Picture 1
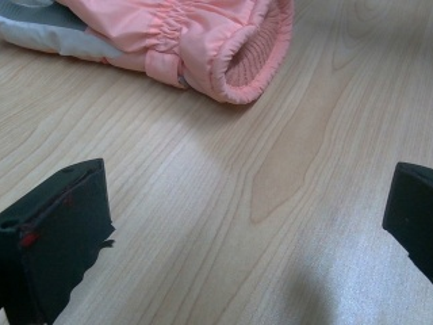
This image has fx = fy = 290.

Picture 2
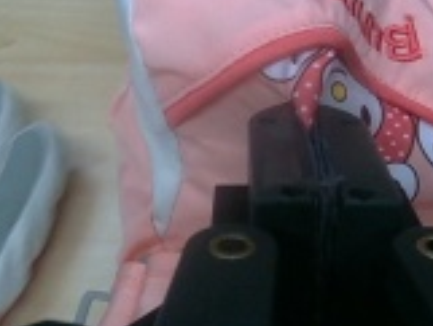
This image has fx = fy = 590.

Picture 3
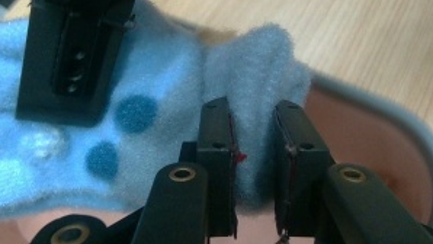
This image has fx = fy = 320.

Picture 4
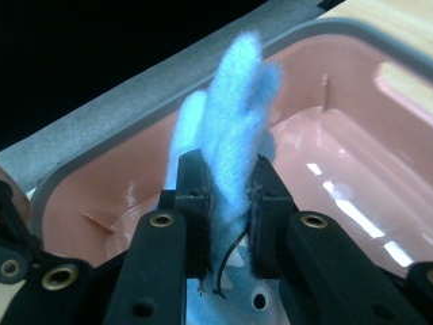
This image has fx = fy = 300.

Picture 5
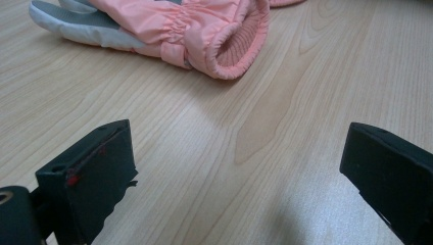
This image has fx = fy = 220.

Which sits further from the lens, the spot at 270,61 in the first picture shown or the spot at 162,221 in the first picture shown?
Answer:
The spot at 270,61 in the first picture shown.
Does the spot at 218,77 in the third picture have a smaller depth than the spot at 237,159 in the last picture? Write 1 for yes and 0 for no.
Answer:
1
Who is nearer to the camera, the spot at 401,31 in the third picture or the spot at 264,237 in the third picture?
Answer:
The spot at 264,237 in the third picture.
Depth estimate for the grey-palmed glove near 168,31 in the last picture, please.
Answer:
16.8 centimetres.
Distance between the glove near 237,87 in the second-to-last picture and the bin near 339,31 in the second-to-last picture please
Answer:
16.7 centimetres.
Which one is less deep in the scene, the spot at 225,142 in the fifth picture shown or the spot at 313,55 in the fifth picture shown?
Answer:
The spot at 225,142 in the fifth picture shown.
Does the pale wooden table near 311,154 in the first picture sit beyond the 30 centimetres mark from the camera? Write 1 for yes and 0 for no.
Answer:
0
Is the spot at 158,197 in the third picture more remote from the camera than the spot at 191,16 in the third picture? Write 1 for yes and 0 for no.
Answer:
0
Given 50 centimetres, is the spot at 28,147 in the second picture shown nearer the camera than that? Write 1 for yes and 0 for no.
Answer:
1
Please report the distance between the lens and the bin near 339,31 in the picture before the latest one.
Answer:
21.5 centimetres.
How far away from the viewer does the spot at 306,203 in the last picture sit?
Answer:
12.2 centimetres.
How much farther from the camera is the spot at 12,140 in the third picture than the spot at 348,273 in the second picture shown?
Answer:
4.0 centimetres.
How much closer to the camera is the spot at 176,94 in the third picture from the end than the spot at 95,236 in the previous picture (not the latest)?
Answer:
14.2 centimetres.
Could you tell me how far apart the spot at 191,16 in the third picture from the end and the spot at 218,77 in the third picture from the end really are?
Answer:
21.3 centimetres.
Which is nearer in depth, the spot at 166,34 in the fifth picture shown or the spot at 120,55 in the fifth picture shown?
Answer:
The spot at 166,34 in the fifth picture shown.
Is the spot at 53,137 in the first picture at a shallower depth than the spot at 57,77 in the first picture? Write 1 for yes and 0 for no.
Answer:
1
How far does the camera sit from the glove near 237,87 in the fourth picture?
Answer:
8.7 centimetres.
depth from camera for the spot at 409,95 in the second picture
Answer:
12.5 centimetres.
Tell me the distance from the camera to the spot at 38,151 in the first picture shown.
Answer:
15.5 centimetres.
